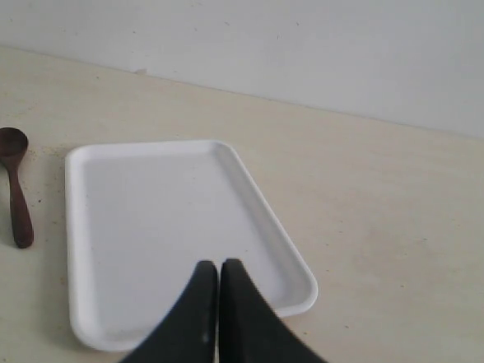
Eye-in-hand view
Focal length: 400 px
Which direction, left or right, aligns the end effector with the spoon? Answer: left
What is the depth gap between the gripper fingertips and the tray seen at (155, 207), along the approach direction only? Answer in m. Answer: Around 0.277 meters forward.
hmm, the tray... left of my hand or right? Answer: Left, judging by the image.
Would a 0.5 meters advance of the TCP along its approach vector fall short of the spoon? Answer: no
